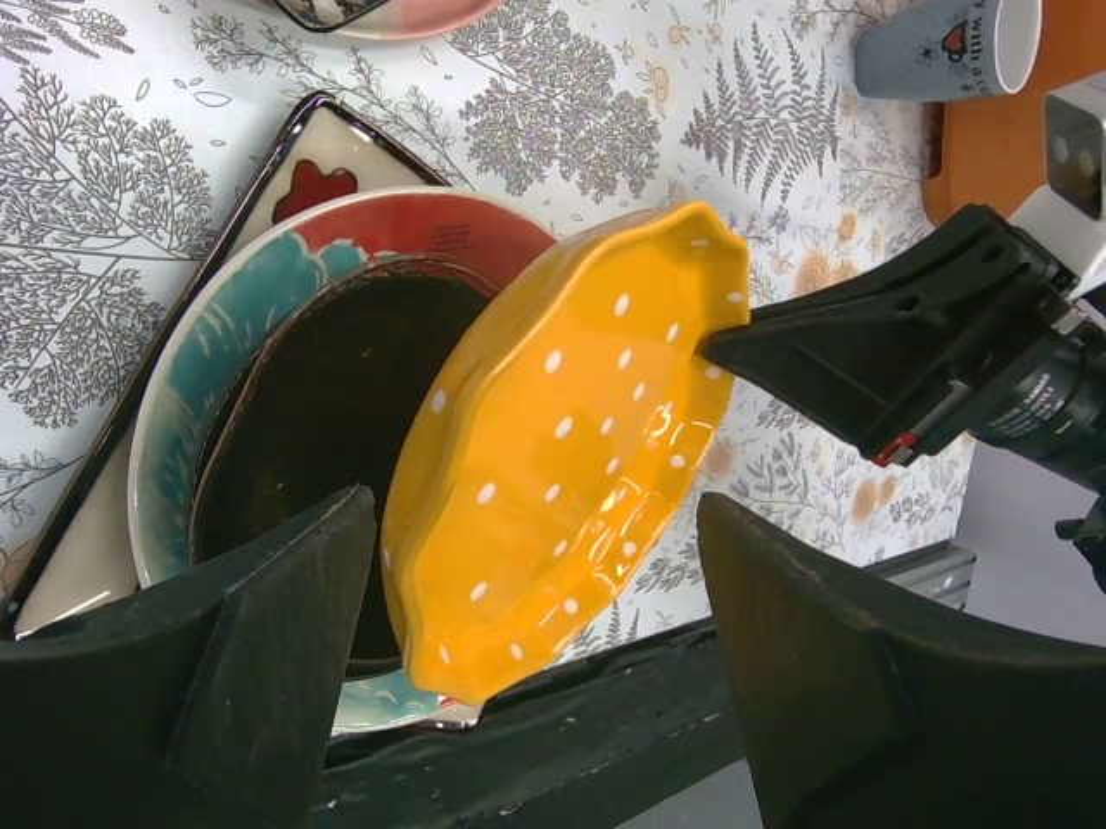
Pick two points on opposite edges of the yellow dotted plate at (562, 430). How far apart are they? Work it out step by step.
Actual span ≈ 17.3 cm
Opposite edges: (410, 677), (705, 206)
Apparent span = √((705 − 410)² + (677 − 206)²) = 556 px
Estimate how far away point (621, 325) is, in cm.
24.4
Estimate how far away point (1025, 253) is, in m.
0.243
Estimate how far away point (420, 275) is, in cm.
22.1
